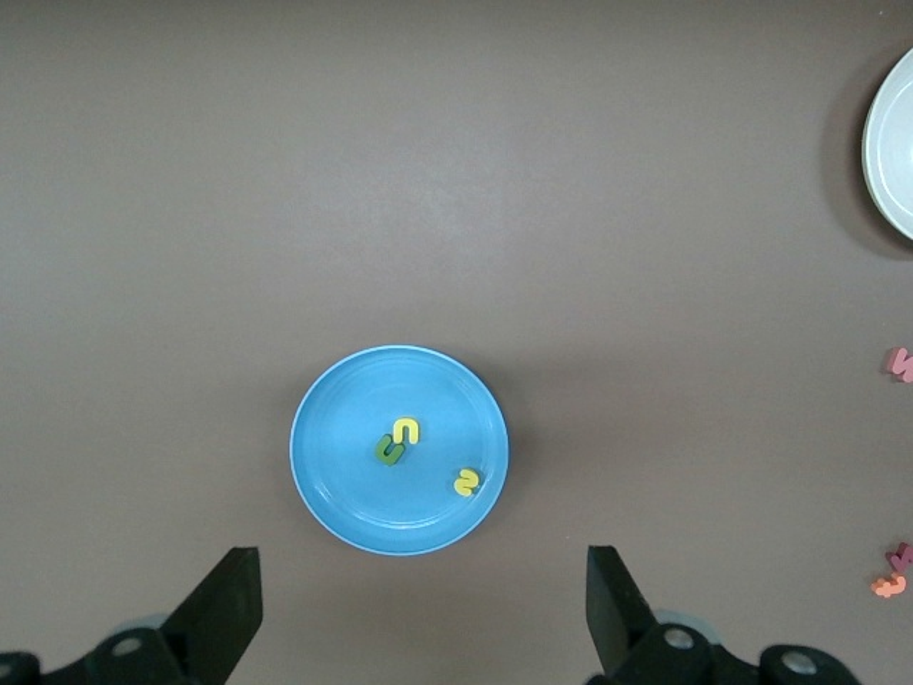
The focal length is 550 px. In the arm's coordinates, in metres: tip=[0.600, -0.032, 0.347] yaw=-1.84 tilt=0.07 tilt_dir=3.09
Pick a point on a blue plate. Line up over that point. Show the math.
Blue plate: at (354, 488)
Spot straight below the gripper: (443, 359)
Error right in the picture ~ -0.088 m
Error up in the picture ~ -0.126 m
Picture right, in the arm's axes = (cos(yaw), sin(yaw)) = (cos(-1.84), sin(-1.84)) = (-0.266, -0.964)
Picture up, in the arm's axes = (-sin(yaw), cos(yaw)) = (0.964, -0.266)
Move = error right * picture right + error up * picture up = -0.088 * (-0.266, -0.964) + (-0.126) * (0.964, -0.266) = (-0.098, 0.118) m
Target = tip + move = (0.600, -0.032) + (-0.098, 0.118) = (0.502, 0.086) m
Length of the move = sqrt((-0.098)**2 + 0.118**2) = 0.153 m
Lined up before the move (within 0.02 m)? 0.153 >= 0.02, so no
